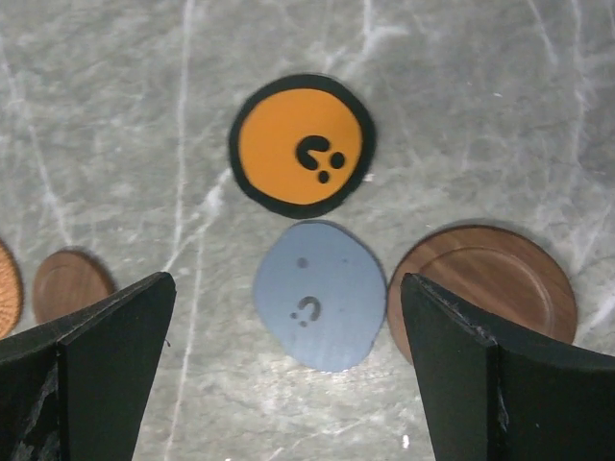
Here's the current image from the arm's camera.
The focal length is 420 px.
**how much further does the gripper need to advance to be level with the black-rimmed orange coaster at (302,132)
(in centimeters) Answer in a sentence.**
The along-axis distance from the fingertips to the black-rimmed orange coaster at (302,132) works out to 11.6cm.

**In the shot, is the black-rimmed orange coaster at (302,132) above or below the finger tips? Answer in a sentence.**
In the shot, the black-rimmed orange coaster at (302,132) is above the finger tips.

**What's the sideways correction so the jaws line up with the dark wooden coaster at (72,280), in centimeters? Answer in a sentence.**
The horizontal offset in the image from the tool tip to the dark wooden coaster at (72,280) is 17.3cm to the left.

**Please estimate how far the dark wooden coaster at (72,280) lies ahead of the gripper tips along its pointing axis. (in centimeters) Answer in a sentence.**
The dark wooden coaster at (72,280) lies ahead of the gripper tips, along the gripper axis, by 9.4cm.

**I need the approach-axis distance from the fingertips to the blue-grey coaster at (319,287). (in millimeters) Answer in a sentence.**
The remaining forward travel before the fingers are even with the blue-grey coaster at (319,287) is 52mm.

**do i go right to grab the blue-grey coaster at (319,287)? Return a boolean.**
True

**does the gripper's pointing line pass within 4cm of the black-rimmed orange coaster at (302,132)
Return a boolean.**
True

